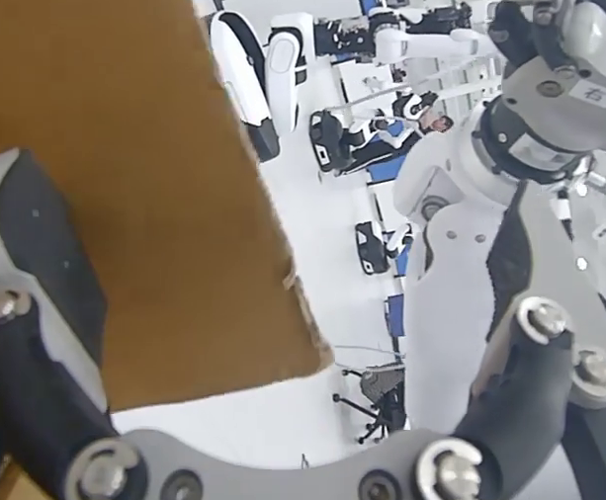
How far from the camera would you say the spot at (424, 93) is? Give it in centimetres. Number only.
529.9
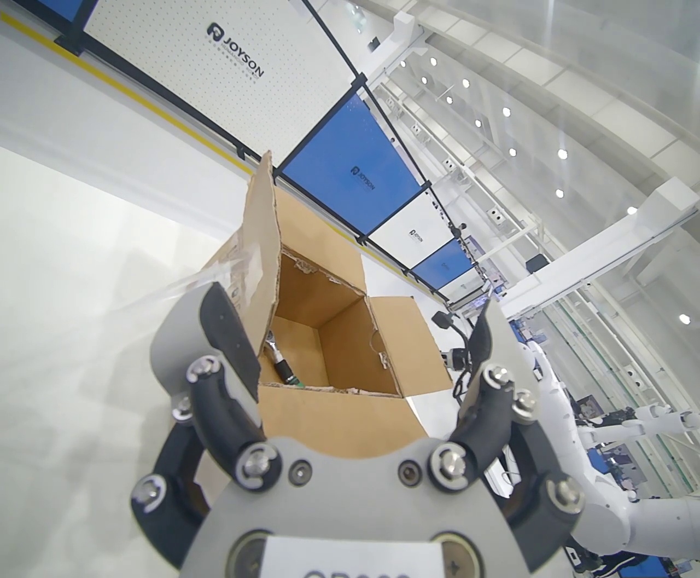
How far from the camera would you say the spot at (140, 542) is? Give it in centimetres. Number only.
22.5
